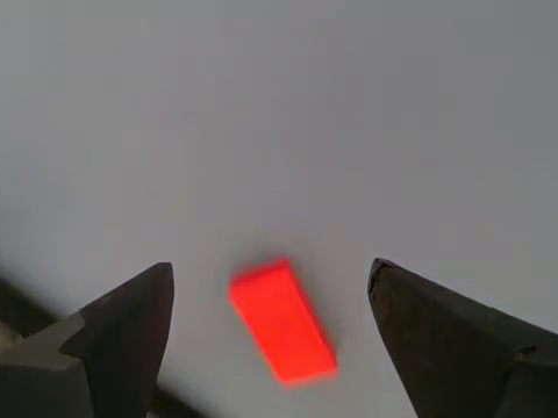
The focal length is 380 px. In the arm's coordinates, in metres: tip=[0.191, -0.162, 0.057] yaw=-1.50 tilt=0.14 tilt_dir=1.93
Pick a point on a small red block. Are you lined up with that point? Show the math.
Small red block: pixel (269, 296)
Spot straight below the gripper: (278, 205)
Gap right in the image ≈ -0.003 m
Gap up in the image ≈ -0.037 m
Image right, in the arm's axes = (cos(yaw), sin(yaw)) = (cos(-1.50), sin(-1.50)) = (0.071, -0.997)
Image up, in the arm's axes = (-sin(yaw), cos(yaw)) = (0.997, 0.071)
Move = gap right × image right + gap up × image up = -0.003 × (0.071, -0.997) + (-0.037) × (0.997, 0.071) = (-0.037, 0.000) m
Target = tip + move = (0.191, -0.162) + (-0.037, 0.000) = (0.154, -0.162) m
Length of the move = √((-0.037)² + 0.000²) = 0.037 m
Lined up (within 0.02 m)? 0.037 ≥ 0.02, so no
